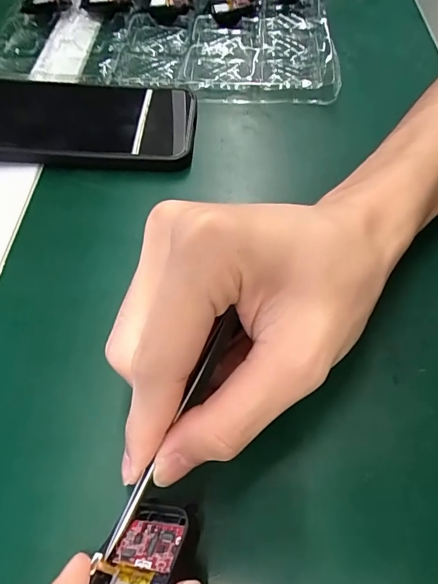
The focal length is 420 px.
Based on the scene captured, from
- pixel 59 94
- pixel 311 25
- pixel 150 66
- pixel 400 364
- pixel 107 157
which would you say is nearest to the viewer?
pixel 400 364

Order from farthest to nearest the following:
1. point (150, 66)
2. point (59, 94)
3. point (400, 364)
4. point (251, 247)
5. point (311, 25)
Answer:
point (311, 25), point (150, 66), point (59, 94), point (400, 364), point (251, 247)

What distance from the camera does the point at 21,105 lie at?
0.296 m

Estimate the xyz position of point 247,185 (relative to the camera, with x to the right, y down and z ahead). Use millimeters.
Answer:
(19, -69, 273)

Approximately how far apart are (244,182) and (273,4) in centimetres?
24.5

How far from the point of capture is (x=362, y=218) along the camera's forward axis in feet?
0.585

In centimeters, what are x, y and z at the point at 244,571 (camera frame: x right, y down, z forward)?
(1.0, 10.5, 15.8)

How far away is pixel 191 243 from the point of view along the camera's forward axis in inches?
5.38

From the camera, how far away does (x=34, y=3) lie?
39.4 centimetres

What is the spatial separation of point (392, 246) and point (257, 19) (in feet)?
0.970

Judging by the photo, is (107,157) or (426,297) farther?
(107,157)

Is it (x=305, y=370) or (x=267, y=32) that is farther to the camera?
(x=267, y=32)

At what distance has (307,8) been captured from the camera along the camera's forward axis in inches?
15.93

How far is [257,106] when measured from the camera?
31.5 centimetres

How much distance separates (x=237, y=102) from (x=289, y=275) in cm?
21.7

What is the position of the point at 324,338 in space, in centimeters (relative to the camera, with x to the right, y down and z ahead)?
(3.8, 1.7, 15.1)

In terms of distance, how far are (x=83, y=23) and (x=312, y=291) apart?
1.213 ft

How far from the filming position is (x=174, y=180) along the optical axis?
284 mm

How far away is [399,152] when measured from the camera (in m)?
0.213

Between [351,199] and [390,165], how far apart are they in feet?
0.122

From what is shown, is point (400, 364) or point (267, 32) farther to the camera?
point (267, 32)

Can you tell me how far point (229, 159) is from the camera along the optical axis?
28.2 centimetres
